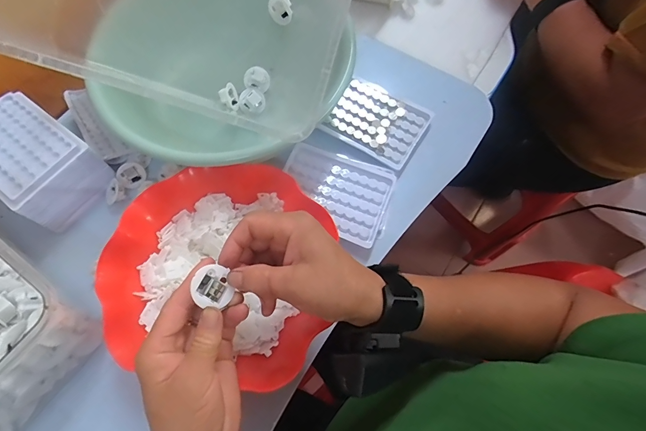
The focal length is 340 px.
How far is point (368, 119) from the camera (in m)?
0.432
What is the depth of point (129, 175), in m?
0.419
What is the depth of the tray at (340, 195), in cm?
40.9
